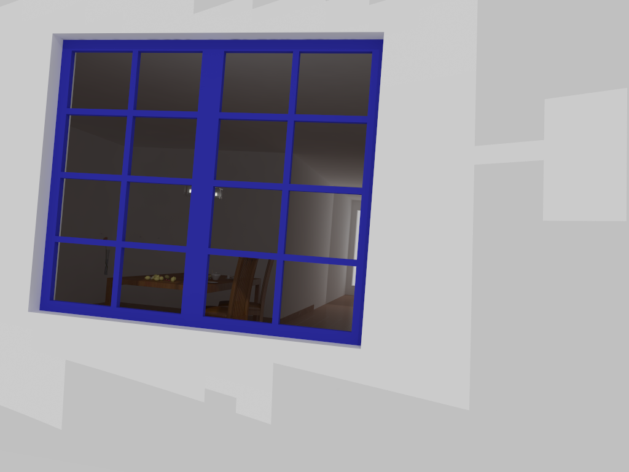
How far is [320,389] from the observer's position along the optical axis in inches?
96.8

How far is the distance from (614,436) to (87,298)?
712cm

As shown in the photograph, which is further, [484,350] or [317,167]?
[317,167]

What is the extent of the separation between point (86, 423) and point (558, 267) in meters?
2.32

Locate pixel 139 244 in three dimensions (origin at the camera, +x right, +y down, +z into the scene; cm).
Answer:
(-89, 4, 275)

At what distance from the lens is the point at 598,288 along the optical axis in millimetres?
2248

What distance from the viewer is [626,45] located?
226cm

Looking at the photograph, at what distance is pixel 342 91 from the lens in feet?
15.3

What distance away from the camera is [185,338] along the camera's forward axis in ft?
8.51

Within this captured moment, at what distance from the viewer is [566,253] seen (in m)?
2.28

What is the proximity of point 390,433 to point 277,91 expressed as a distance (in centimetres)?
329

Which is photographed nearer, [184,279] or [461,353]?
[461,353]

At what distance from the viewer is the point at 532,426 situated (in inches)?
89.7

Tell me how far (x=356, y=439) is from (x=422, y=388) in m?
0.38

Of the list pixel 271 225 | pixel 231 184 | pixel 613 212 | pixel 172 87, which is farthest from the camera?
pixel 271 225

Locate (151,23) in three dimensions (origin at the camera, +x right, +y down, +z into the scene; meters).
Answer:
(-0.81, -1.05, 2.69)

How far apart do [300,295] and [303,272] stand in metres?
0.40

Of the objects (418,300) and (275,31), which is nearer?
(418,300)

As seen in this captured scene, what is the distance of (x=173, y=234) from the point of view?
8.22 m

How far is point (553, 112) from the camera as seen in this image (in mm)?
2308

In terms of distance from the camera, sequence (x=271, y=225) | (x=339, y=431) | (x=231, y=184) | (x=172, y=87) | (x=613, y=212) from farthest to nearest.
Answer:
(x=271, y=225) > (x=172, y=87) > (x=231, y=184) > (x=339, y=431) > (x=613, y=212)

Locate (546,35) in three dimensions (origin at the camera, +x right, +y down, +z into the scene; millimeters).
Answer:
(990, -854, 2326)

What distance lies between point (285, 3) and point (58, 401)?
7.34 ft
